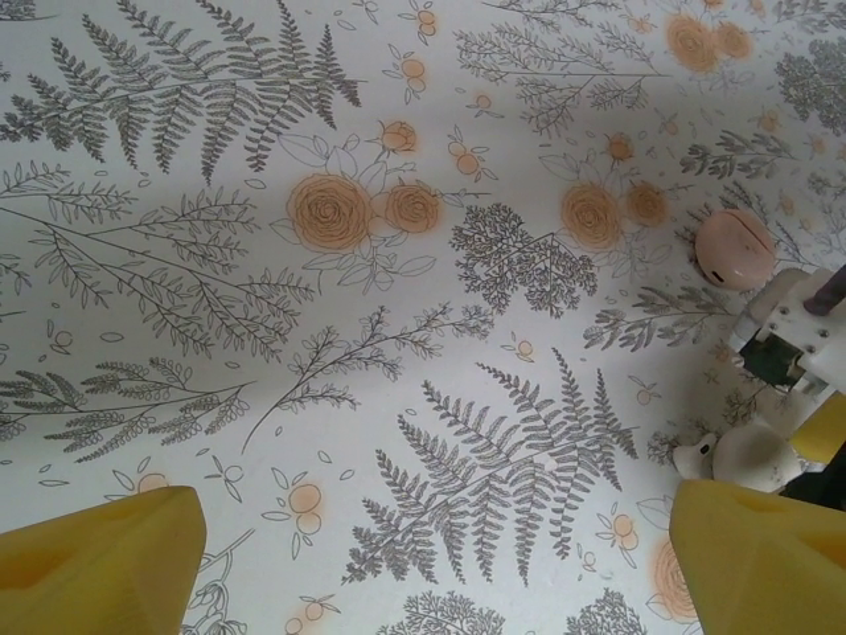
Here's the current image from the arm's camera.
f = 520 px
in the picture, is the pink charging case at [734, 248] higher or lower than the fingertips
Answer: higher
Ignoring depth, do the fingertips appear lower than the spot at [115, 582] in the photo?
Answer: no
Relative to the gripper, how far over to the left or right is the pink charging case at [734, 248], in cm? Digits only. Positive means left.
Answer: -17.3
